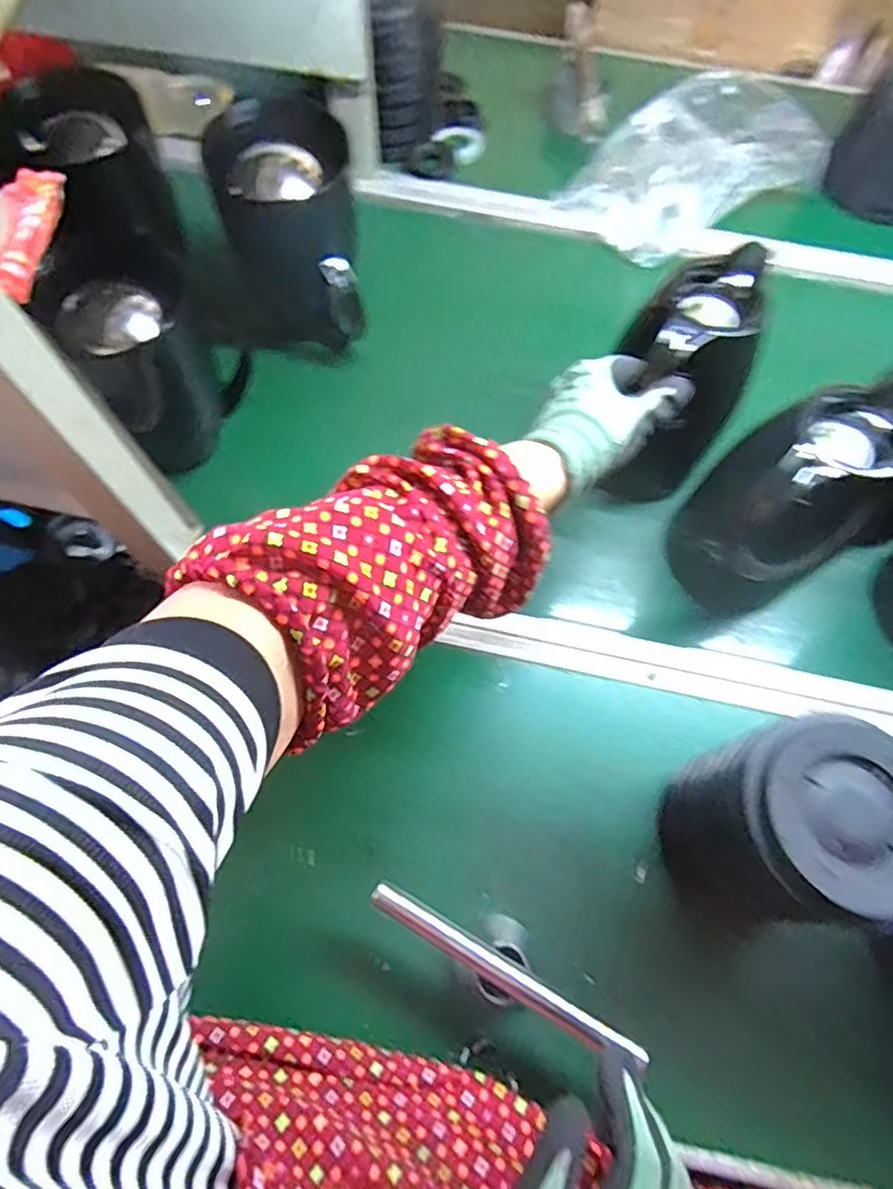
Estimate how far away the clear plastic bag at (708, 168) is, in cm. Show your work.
Endpoints: (561, 209), (788, 93)
Real size ≈ 30.9 cm
Apparent size = √((788 − 561)² + (209 − 93)²) = 255 px
Focal length ≈ 630 px
Depth = focal length × real size ÷ apparent size = 630 × 30.9 ÷ 255 = 76.3 cm
